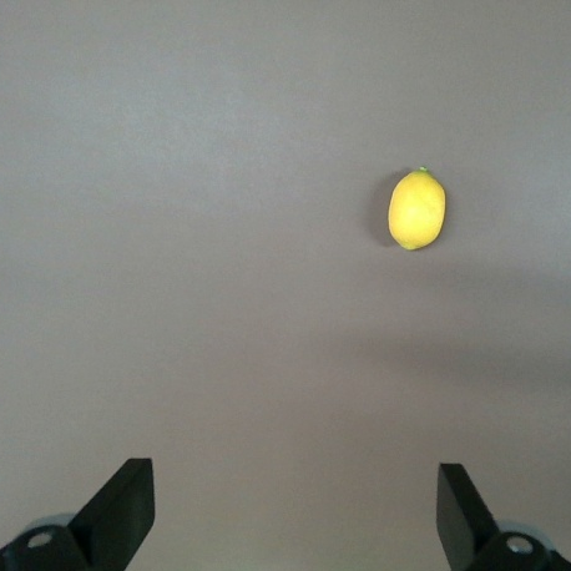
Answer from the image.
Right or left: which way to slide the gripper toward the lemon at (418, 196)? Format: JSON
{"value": "right"}
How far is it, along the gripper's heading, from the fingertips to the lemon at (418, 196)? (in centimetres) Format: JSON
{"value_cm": 37.7}
